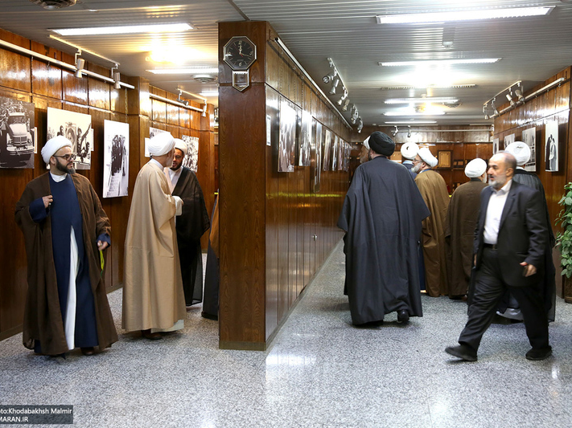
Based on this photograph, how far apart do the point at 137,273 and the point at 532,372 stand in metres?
3.26

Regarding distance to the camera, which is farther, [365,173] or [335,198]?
[335,198]

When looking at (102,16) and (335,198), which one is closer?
(102,16)

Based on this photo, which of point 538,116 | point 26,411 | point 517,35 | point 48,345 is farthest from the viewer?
point 538,116

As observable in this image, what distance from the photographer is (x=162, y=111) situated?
8126mm

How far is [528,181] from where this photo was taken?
5295 mm

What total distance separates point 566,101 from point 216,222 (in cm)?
438

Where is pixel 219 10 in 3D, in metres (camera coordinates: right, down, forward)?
(-0.52, -1.57, 4.24)

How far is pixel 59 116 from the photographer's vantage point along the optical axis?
5429mm

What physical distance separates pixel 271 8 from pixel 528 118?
5.28 metres

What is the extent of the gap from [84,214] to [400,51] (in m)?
3.54

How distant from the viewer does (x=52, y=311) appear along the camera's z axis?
13.7ft

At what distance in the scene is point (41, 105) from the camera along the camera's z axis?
17.2 feet

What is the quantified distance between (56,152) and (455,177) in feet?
42.3

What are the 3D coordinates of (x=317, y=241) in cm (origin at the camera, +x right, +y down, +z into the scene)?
(47, 41, 819)

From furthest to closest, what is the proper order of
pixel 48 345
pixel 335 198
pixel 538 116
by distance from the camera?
pixel 335 198 > pixel 538 116 > pixel 48 345

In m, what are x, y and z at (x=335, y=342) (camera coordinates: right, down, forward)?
(0.44, 1.14, 4.87)

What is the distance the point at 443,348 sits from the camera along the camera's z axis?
15.4 feet

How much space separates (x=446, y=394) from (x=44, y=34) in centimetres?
452

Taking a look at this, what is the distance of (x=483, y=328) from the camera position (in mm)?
4258

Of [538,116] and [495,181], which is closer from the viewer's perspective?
[495,181]

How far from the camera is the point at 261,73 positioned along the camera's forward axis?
4443mm

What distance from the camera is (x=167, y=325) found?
15.8ft
